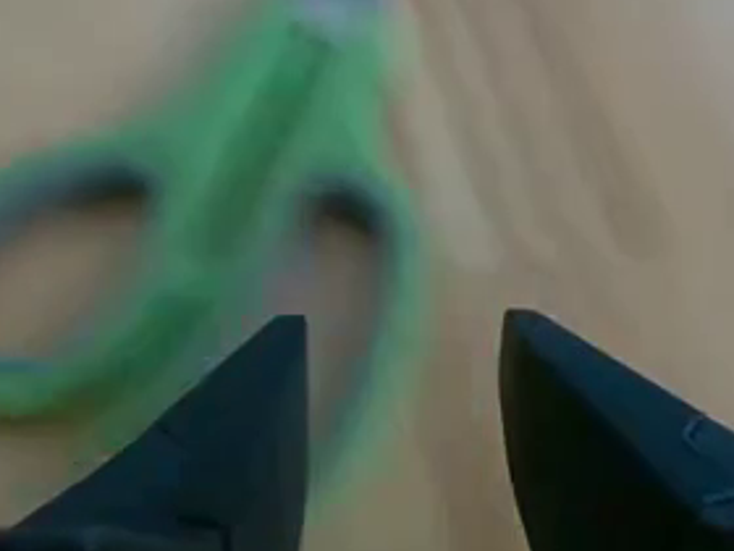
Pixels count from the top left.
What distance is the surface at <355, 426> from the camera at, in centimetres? 13.1
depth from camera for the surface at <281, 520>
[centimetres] 8.3
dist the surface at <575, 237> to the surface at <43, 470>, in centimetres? 9.3
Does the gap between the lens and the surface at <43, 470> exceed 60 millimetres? Yes.
